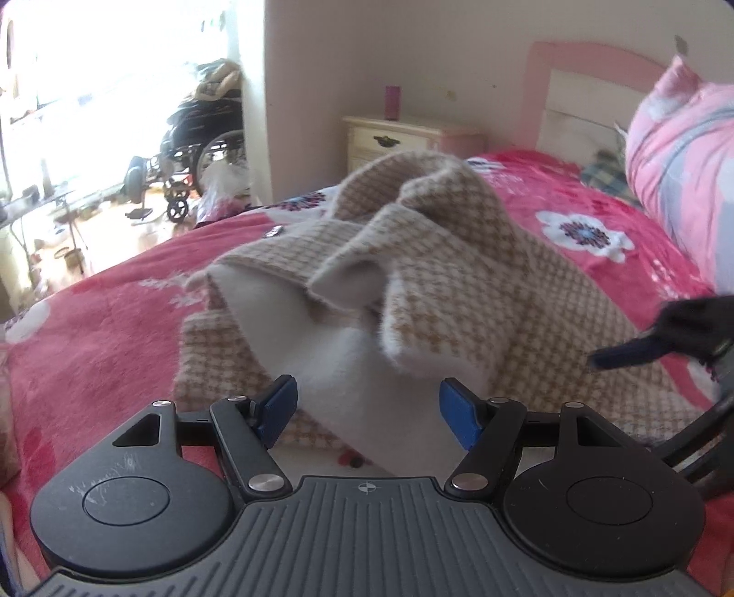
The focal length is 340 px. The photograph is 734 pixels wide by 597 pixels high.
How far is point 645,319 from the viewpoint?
36.2cm

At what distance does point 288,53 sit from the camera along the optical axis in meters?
1.196

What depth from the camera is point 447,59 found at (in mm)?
1280

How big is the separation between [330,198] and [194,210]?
1.479 meters

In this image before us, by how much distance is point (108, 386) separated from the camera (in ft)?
0.839

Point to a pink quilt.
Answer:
(679, 152)

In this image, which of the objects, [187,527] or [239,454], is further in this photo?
[239,454]

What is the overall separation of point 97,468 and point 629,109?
4.591 ft

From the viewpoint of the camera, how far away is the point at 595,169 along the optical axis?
2.852 feet

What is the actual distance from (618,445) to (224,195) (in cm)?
176.9

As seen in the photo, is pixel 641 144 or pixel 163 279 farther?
pixel 641 144

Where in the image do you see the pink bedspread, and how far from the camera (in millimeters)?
(115, 312), 339 millimeters

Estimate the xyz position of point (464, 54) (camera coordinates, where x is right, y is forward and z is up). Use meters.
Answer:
(0.437, 1.214, 1.133)

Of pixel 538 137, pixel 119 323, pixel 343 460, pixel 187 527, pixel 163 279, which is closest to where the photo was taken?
pixel 187 527

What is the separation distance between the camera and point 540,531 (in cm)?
4.4

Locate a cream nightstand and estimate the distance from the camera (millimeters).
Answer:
[390,138], 1287 millimeters

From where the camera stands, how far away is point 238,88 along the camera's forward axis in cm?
140.6

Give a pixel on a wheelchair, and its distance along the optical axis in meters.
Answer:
(202,147), 1.558 meters

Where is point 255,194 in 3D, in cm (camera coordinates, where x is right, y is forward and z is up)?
(-57.6, 161.3, 55.7)

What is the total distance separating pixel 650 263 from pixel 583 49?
950 millimetres

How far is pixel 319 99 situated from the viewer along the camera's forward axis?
4.561 feet
